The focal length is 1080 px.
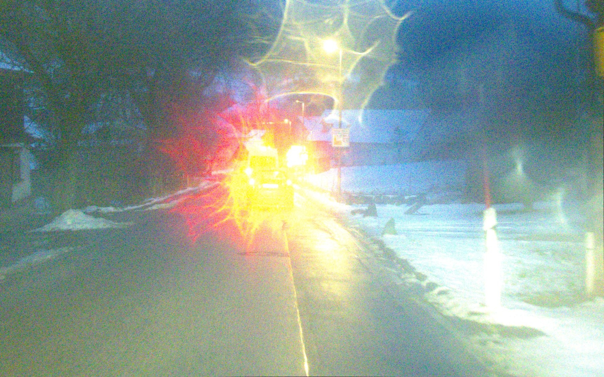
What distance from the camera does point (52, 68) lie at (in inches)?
1146

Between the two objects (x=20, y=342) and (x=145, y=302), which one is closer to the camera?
(x=20, y=342)

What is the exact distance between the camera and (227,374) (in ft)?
27.1

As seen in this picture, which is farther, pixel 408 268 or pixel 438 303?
pixel 408 268

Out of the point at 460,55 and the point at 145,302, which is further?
the point at 145,302

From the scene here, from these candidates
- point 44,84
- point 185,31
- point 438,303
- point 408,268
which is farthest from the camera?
point 185,31

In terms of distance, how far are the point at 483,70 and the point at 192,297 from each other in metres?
4.35

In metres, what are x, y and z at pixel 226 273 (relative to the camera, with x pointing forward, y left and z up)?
(15.96, 1.08, -1.31)

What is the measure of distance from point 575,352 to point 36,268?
1078 centimetres

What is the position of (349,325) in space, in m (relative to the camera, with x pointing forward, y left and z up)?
(10.75, -0.49, -1.40)

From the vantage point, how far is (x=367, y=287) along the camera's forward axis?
14.3m

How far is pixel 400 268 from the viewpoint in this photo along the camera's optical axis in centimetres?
1663

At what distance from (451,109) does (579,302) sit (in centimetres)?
361

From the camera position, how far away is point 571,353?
9.07m

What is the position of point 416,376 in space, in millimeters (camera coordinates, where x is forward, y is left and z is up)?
(8283, -897, -1467)

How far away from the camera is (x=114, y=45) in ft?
84.1

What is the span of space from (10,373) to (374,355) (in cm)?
297

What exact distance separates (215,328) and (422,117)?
3.23 meters

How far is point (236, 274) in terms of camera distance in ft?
49.8

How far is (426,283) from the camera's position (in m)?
14.6

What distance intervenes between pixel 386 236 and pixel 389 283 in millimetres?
9089

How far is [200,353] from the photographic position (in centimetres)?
905

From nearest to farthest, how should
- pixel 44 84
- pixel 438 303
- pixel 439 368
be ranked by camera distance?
pixel 439 368, pixel 438 303, pixel 44 84
